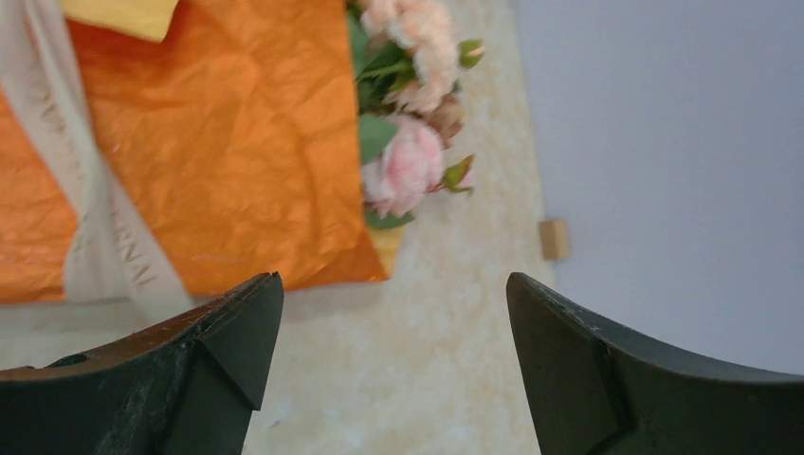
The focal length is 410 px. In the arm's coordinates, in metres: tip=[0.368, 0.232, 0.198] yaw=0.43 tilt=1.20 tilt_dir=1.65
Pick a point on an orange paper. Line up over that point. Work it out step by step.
Orange paper: at (225, 109)
Spot straight below the gripper: (223, 297)
Offset right in the picture ≈ -0.024 m
Offset up in the picture ≈ 0.114 m
Picture right, in the arm's axes = (cos(yaw), sin(yaw)) = (cos(0.43), sin(0.43)) = (0.909, 0.417)
Picture up, in the arm's axes = (-sin(yaw), cos(yaw)) = (-0.417, 0.909)
Move = offset right × picture right + offset up × picture up = -0.024 × (0.909, 0.417) + 0.114 × (-0.417, 0.909) = (-0.069, 0.094) m
New position = tip + move = (0.368, 0.232) + (-0.069, 0.094) = (0.299, 0.326) m
Distance to move = √((-0.069)² + 0.094²) = 0.117 m
Lined up before the move (within 0.02 m)? 0.117 ≥ 0.02, so no
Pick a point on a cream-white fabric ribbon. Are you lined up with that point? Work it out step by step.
Cream-white fabric ribbon: at (118, 267)
Spot straight below the gripper: (223, 297)
Offset right in the picture ≈ -0.067 m
Offset up in the picture ≈ 0.012 m
Picture right, in the arm's axes = (cos(yaw), sin(yaw)) = (cos(0.43), sin(0.43)) = (0.909, 0.417)
Picture up, in the arm's axes = (-sin(yaw), cos(yaw)) = (-0.417, 0.909)
Move = offset right × picture right + offset up × picture up = -0.067 × (0.909, 0.417) + 0.012 × (-0.417, 0.909) = (-0.066, -0.017) m
New position = tip + move = (0.368, 0.232) + (-0.066, -0.017) = (0.302, 0.215) m
Distance to move = √((-0.066)² + (-0.017)²) = 0.068 m
Lined up (within 0.02 m)? 0.068 ≥ 0.02, so no
